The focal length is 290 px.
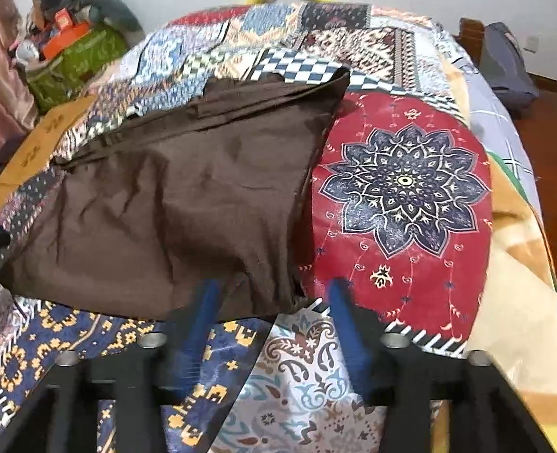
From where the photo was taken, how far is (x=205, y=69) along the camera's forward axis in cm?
46.9

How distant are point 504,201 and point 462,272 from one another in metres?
0.089

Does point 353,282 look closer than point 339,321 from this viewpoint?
No

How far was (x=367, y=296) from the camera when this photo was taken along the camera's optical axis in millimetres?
176

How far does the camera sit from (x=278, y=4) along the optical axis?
535 millimetres

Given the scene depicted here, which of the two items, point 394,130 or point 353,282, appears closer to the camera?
point 353,282

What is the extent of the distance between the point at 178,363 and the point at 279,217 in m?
0.124

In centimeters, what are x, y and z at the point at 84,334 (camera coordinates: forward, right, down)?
(17.2, -14.2, 8.2)

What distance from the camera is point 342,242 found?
7.35 inches

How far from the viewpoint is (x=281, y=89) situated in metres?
0.257

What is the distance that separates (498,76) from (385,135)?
1122 mm

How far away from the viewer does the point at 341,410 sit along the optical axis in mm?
151

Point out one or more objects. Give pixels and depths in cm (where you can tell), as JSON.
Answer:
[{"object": "small dark brown garment", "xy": [185, 203]}, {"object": "beige blanket", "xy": [531, 350]}, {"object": "green bag", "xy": [76, 61], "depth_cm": 105.7}, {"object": "patchwork bedcover", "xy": [403, 184], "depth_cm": 19.5}]

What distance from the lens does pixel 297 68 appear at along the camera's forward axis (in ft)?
0.966

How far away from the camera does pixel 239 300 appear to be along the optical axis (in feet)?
0.571

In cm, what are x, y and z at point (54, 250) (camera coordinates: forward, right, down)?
(21.1, -20.5, 2.4)

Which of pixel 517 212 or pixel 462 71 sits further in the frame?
pixel 462 71

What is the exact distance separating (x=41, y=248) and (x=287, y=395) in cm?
25.1
